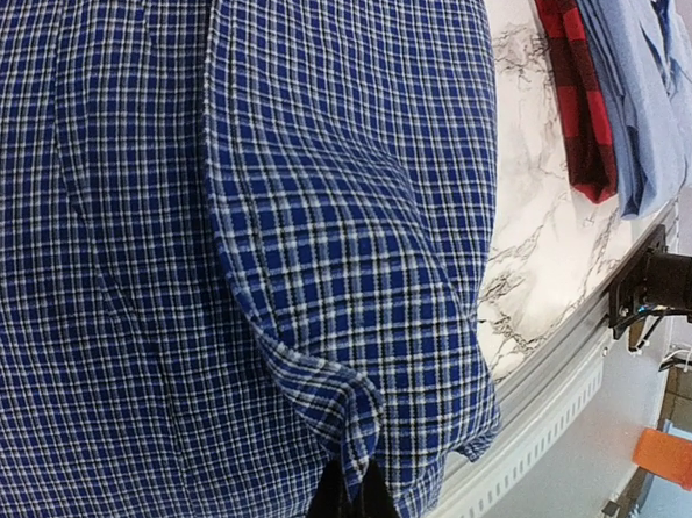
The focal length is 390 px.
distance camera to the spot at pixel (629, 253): 351 millimetres
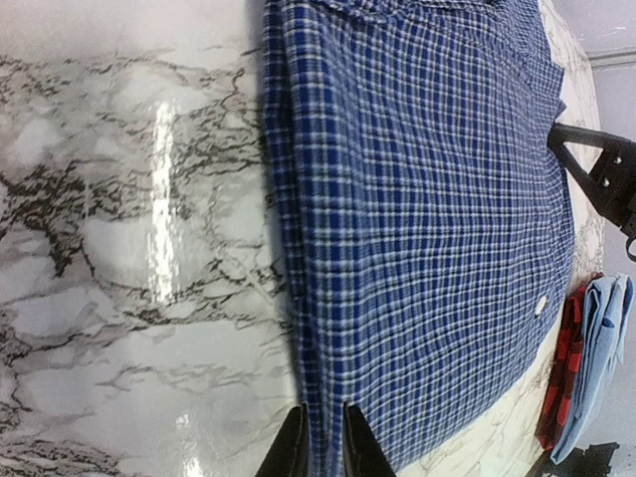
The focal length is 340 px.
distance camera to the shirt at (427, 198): 141 millimetres
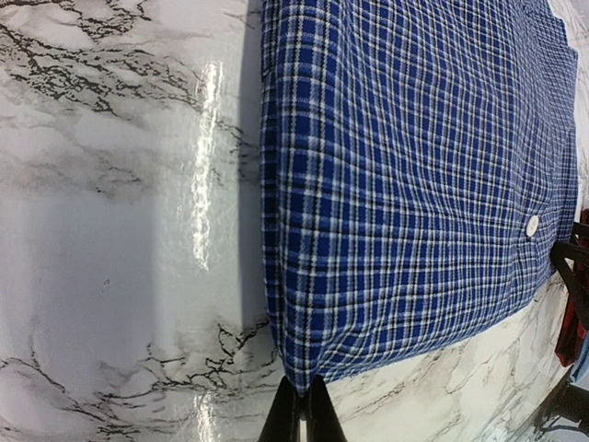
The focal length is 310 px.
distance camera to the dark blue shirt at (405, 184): 106 millimetres
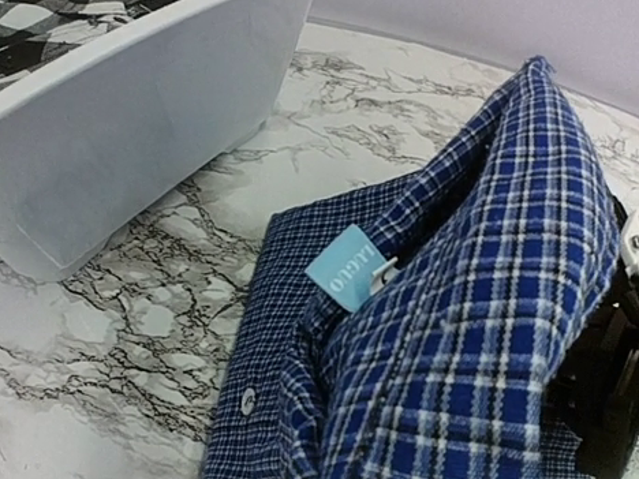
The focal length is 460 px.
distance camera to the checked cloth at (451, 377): 72 millimetres
